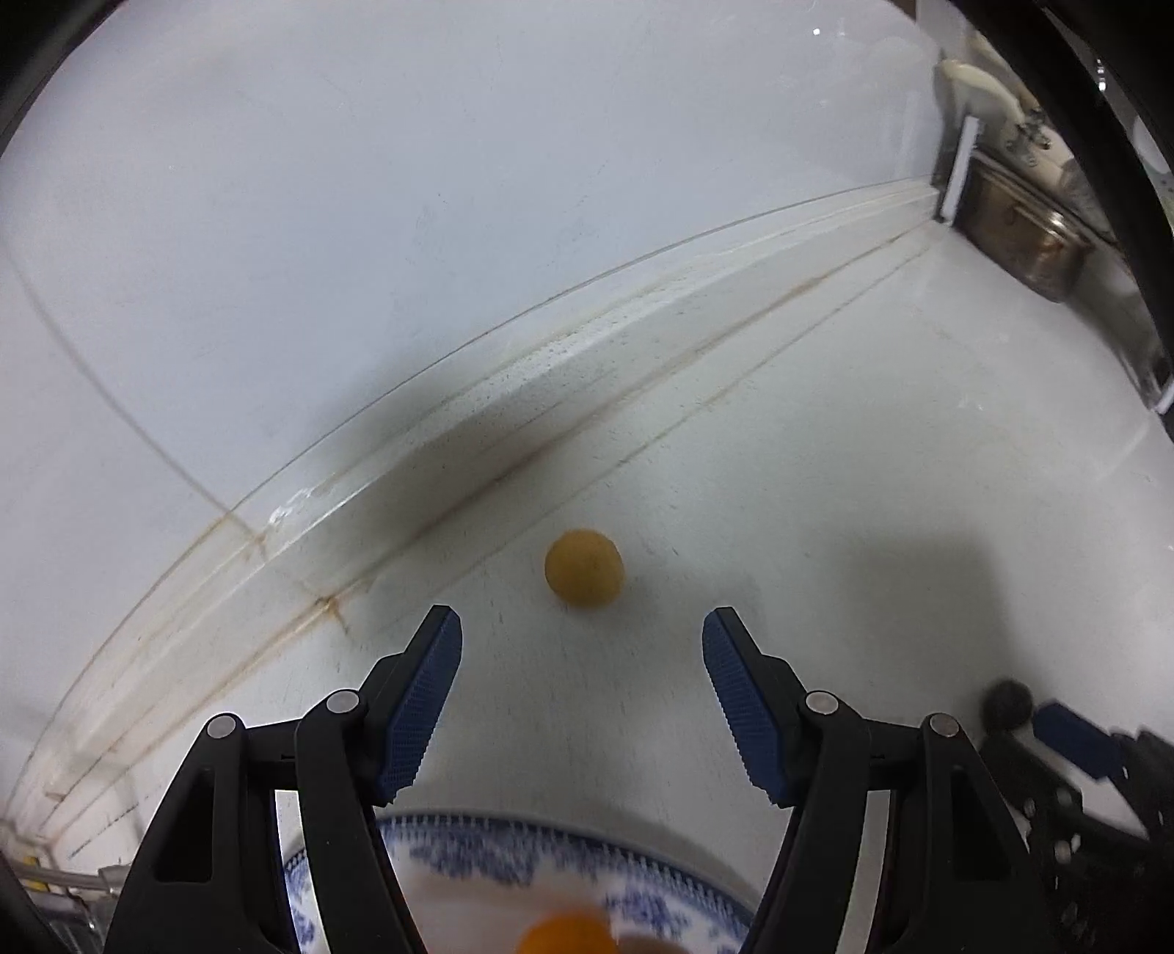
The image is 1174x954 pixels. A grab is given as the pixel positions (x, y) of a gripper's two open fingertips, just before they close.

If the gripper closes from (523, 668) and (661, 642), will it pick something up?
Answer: No

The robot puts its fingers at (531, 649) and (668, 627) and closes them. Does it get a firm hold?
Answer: No

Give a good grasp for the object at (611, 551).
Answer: [[522, 592], [650, 563]]

